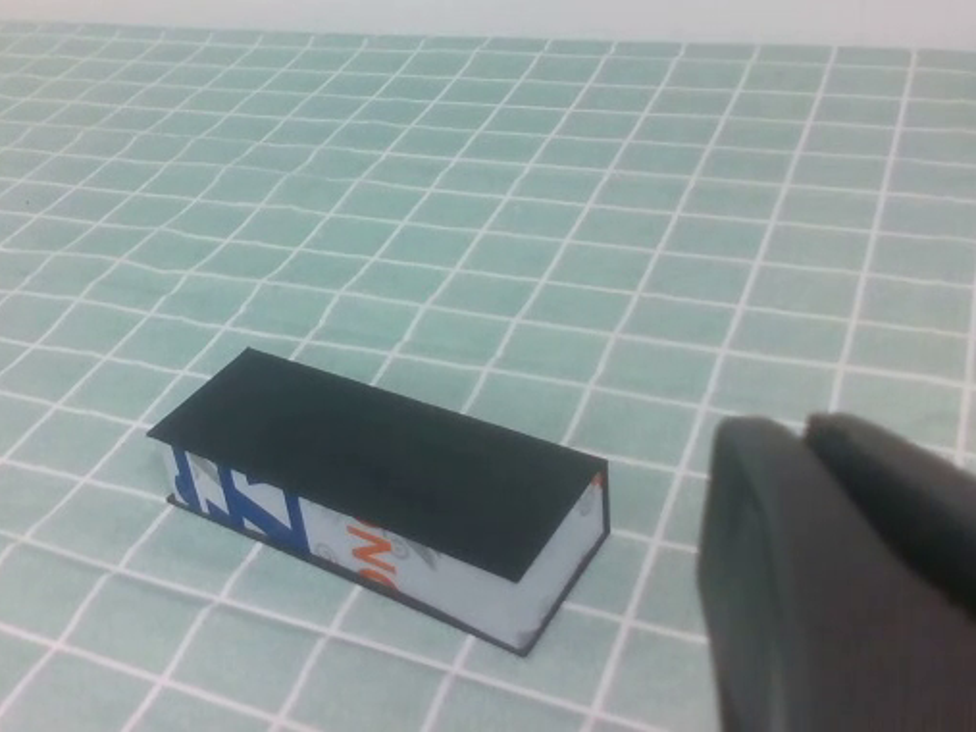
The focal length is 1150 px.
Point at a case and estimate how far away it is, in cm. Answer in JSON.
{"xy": [380, 490], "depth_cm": 42.3}
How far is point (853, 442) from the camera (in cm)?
10.8
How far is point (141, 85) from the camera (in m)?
0.893
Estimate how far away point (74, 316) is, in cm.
62.2
